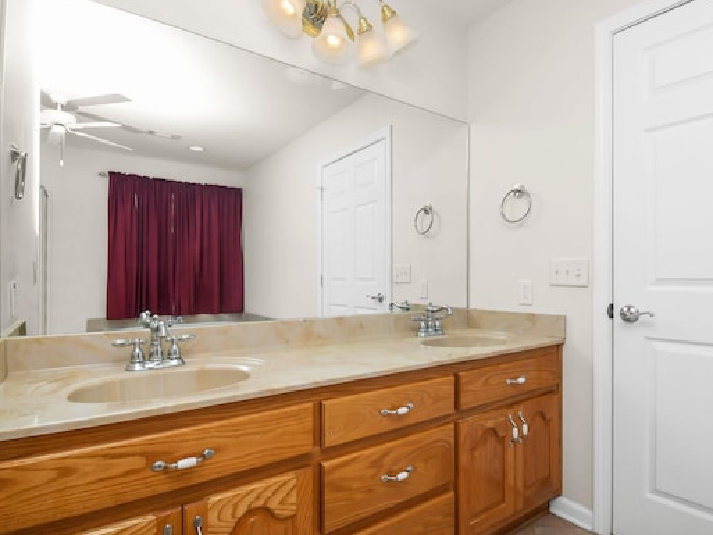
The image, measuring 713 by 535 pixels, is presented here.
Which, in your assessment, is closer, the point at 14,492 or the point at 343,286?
the point at 14,492

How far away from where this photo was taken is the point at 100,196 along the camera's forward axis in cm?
139

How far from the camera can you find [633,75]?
166 centimetres

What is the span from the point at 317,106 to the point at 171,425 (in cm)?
141

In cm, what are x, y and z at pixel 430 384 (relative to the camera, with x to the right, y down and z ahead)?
(25, 39, 139)

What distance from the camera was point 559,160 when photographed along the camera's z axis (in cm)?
188

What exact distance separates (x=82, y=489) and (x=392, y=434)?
0.81 m

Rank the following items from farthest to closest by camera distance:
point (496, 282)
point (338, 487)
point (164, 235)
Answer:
point (496, 282) > point (164, 235) > point (338, 487)

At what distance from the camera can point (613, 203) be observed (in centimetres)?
171

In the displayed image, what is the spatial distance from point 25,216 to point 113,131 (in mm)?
370

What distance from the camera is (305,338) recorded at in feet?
5.78

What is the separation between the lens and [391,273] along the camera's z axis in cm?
209

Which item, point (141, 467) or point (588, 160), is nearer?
point (141, 467)

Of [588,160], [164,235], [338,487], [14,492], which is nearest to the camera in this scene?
[14,492]

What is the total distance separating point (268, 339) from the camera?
1.66 m

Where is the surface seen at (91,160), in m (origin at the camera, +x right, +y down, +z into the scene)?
(-0.85, -0.34, 1.37)

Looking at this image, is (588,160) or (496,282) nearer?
(588,160)

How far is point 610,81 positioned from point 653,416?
4.43 ft

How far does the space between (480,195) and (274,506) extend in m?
1.77

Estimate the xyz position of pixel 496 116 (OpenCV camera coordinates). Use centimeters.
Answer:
(73, -78, 216)

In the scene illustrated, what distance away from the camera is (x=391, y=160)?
210cm

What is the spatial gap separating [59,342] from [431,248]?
1.63 meters

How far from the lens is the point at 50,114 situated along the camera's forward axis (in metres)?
1.31
